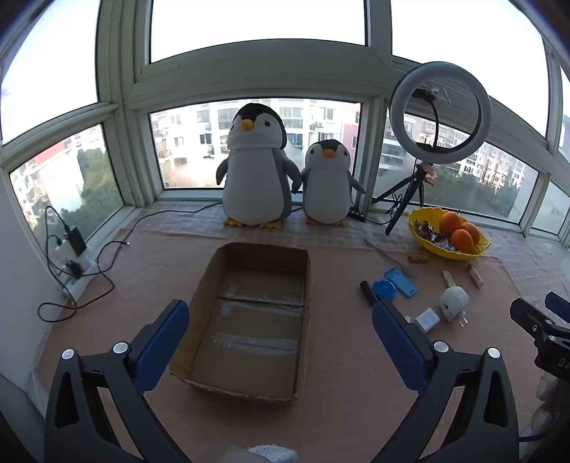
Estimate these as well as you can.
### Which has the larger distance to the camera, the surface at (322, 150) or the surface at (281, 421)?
the surface at (322, 150)

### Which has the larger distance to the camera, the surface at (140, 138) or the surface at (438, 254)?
the surface at (140, 138)

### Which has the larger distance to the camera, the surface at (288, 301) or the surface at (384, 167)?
the surface at (384, 167)

